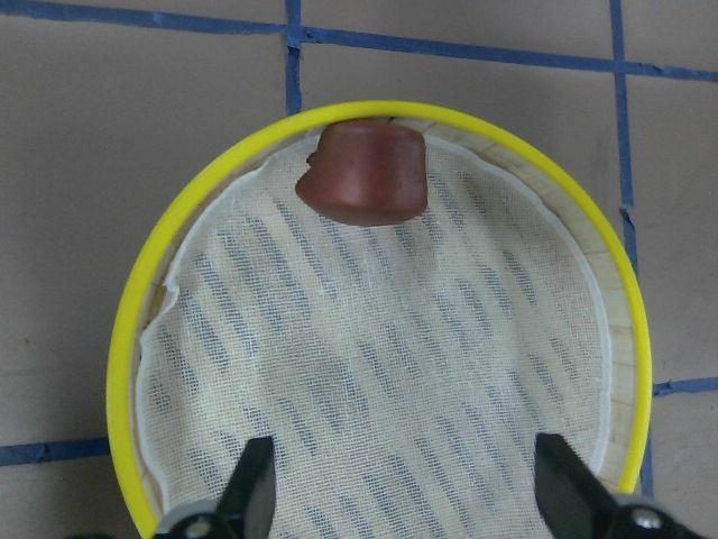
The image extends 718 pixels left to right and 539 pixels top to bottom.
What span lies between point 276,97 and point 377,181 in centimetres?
12.0

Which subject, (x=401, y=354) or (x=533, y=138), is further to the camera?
(x=533, y=138)

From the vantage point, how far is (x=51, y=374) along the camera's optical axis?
0.916 feet

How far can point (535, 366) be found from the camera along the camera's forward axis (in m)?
0.27

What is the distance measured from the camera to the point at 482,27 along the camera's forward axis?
0.34m

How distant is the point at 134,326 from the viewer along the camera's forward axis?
20.1 centimetres

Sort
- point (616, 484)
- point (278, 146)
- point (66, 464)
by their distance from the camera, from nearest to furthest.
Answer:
point (278, 146)
point (616, 484)
point (66, 464)

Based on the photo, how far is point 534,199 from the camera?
0.26m

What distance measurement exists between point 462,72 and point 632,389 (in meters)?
0.21

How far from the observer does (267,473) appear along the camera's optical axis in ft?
0.45

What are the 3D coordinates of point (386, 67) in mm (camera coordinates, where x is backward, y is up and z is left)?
(-325, 124, -11)

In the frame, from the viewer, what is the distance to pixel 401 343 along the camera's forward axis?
0.862 feet

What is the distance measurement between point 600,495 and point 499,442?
0.520ft

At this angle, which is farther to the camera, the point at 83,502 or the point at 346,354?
the point at 83,502

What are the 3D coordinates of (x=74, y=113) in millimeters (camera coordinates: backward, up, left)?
(-281, 83, 158)

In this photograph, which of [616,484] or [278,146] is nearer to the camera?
[278,146]

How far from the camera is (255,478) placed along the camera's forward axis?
12.7cm

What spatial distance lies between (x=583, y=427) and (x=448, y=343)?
80mm

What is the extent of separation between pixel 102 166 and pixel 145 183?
0.076 feet

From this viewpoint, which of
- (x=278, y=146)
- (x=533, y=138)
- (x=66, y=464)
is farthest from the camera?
(x=533, y=138)

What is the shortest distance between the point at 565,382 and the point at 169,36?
0.935ft

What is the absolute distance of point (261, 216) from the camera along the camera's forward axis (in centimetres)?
24.9

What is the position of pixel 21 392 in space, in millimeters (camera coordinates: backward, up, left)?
(-276, -65, 183)
